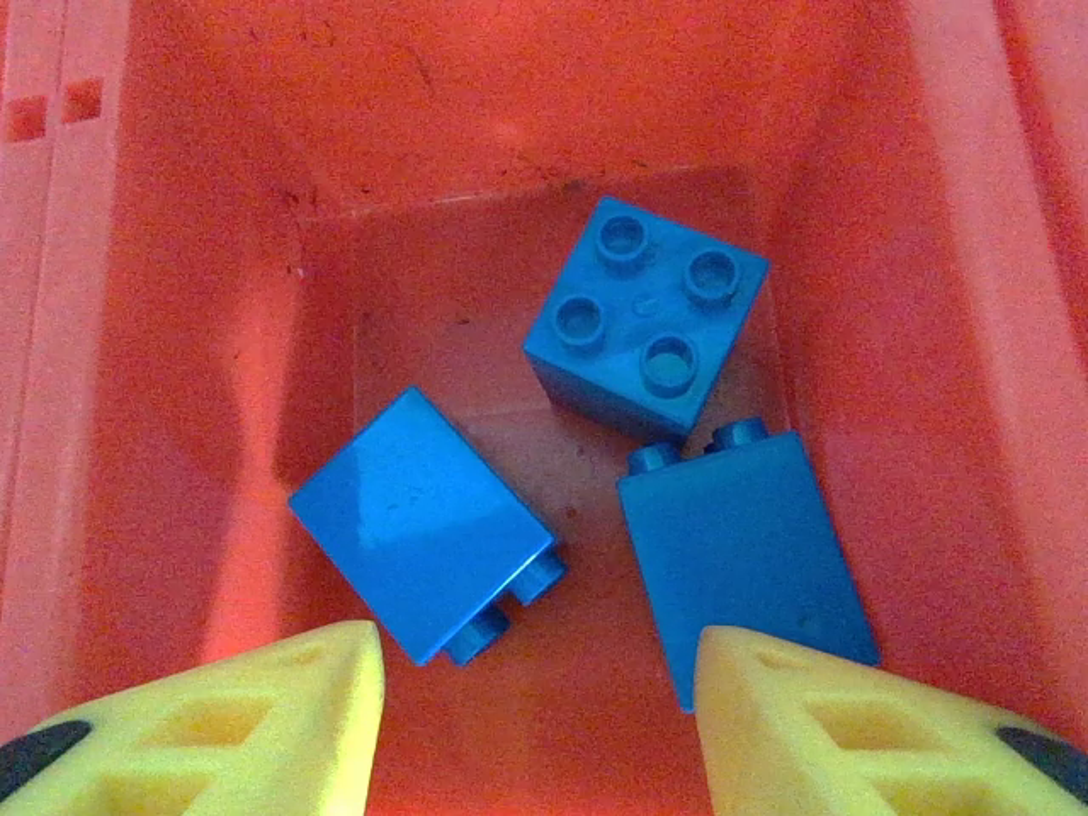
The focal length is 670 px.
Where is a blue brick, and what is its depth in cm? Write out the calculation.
Position in the image: (731, 527)
Edges: (647, 587), (835, 534)
Size in the image = sqrt((835 - 647)^2 + (587 - 534)^2) = 195 px
Real size: about 3.1 cm
Depth = focal length * real size / size in the image = 670 * 3.1 / 195 = 10.7 cm
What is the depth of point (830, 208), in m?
0.111
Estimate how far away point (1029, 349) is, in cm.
6.9
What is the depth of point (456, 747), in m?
0.137
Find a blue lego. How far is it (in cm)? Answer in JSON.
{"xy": [425, 531], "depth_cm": 11.5}
